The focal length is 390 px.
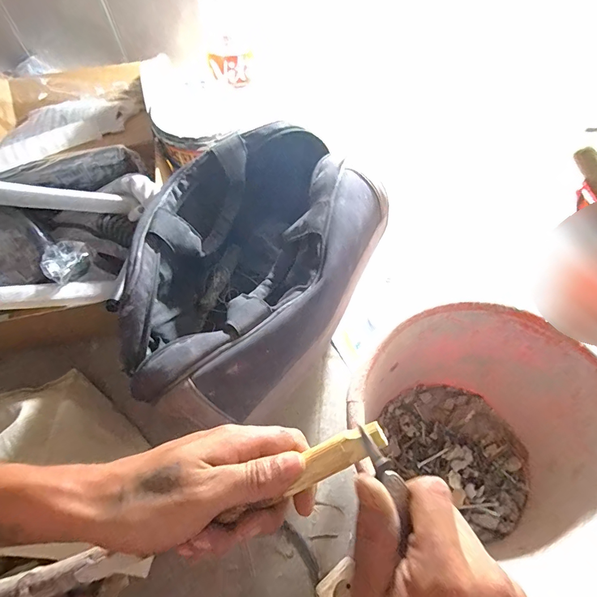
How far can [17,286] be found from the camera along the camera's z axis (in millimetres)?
621

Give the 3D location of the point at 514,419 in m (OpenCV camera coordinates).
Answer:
(0.286, 0.160, 0.519)

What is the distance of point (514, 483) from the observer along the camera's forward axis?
497mm

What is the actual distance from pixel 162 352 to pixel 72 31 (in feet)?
4.082

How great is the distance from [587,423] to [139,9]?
1.177 metres

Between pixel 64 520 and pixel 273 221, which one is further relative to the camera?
pixel 273 221

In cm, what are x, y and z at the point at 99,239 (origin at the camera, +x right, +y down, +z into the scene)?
(-34.2, -10.2, 67.5)

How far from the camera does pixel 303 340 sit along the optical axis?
38.9 cm

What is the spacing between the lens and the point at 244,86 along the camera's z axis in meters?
0.743

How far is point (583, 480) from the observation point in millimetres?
417

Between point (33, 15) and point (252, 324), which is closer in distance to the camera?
point (252, 324)

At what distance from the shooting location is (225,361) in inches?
13.25

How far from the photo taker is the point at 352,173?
0.438m

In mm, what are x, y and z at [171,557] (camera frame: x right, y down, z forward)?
(-152, 311, 471)

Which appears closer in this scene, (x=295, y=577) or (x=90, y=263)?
(x=295, y=577)

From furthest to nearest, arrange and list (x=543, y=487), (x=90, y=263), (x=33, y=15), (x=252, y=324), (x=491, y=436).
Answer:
(x=33, y=15) > (x=90, y=263) > (x=491, y=436) > (x=543, y=487) > (x=252, y=324)

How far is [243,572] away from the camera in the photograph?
47.2 centimetres

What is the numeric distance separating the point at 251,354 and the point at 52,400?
1.133 ft

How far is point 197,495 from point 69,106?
0.875 m

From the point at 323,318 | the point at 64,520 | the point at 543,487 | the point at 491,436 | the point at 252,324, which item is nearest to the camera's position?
the point at 64,520

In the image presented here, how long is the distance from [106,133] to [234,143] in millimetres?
414

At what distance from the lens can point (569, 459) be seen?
1.450ft

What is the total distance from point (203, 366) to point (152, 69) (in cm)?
58.0
